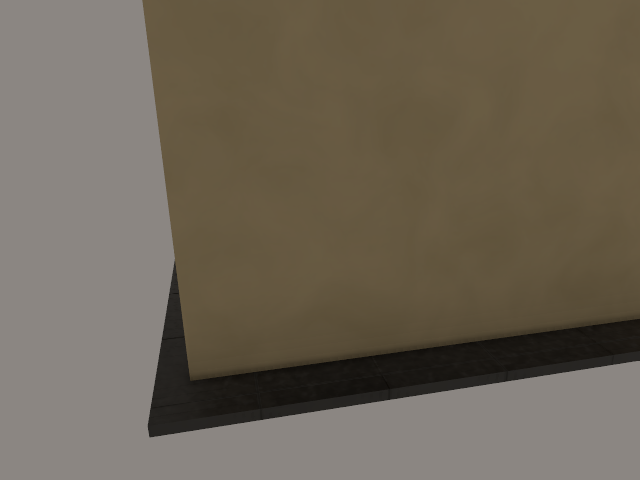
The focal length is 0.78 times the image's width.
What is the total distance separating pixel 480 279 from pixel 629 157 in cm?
80.4

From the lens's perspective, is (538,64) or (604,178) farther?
(604,178)

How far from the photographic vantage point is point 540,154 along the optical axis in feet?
6.613

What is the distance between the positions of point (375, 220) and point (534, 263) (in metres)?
0.773

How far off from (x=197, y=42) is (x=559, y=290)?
182.8cm

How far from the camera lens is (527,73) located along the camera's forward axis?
1892 millimetres

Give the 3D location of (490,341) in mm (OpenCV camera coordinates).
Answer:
(766, 456, 2251)

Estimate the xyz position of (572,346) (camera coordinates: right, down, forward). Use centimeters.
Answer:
(110.9, 46.8, 219.9)

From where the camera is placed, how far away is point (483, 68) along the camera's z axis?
185.0 cm

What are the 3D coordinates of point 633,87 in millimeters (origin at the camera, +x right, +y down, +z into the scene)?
(1255, -611, 2005)

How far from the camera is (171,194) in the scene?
1761 mm

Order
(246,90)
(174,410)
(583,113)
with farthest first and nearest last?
(583,113) → (174,410) → (246,90)

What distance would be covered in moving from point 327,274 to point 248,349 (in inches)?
17.45

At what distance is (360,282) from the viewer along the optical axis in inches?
80.05

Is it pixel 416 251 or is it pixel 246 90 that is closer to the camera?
pixel 246 90

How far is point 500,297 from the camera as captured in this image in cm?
220.4

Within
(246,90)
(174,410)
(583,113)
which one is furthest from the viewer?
(583,113)

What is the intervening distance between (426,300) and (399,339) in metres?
0.208

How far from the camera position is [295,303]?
200.3 cm

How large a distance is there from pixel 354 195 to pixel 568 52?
3.200ft

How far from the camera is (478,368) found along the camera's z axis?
6.749 ft

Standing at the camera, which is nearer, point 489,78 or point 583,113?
point 489,78

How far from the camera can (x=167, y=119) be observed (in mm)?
1678
